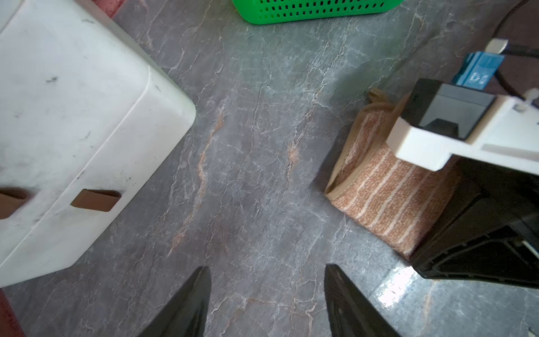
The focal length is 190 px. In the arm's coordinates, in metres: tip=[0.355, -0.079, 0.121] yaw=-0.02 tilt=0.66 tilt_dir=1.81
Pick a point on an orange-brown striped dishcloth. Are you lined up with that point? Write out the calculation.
Orange-brown striped dishcloth: at (394, 195)
Going straight down, the gripper lands at: (288, 235)
Offset right in the image ≈ 0.099 m
Offset up in the image ≈ 0.038 m
Image right, in the arm's axes = (cos(yaw), sin(yaw)) = (cos(-0.02), sin(-0.02)) = (1.000, -0.020)
Image up, in the arm's axes = (-sin(yaw), cos(yaw)) = (0.020, 1.000)
Move = offset right × image right + offset up × image up = 0.099 × (1.000, -0.020) + 0.038 × (0.020, 1.000) = (0.100, 0.036) m
Goal = tip + move = (0.355, -0.079) + (0.100, 0.036) = (0.455, -0.043) m
Length of the move = √(0.100² + 0.036²) = 0.106 m
Lined up (within 0.02 m)? 0.106 ≥ 0.02, so no
